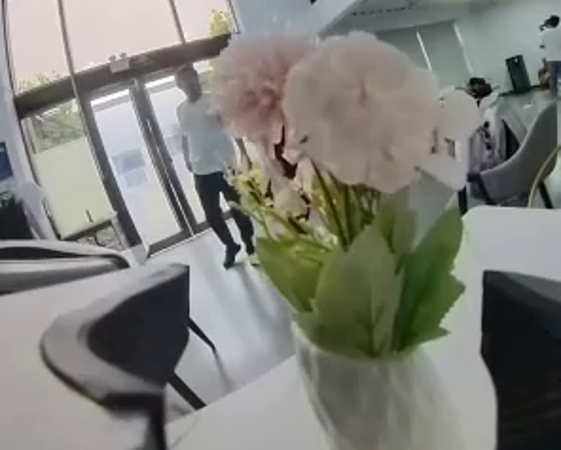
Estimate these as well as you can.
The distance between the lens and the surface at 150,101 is 386 centimeters.
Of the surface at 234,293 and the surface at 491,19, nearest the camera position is the surface at 234,293.
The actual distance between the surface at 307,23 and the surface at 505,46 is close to 444 centimeters.
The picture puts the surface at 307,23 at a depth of 383 centimeters.
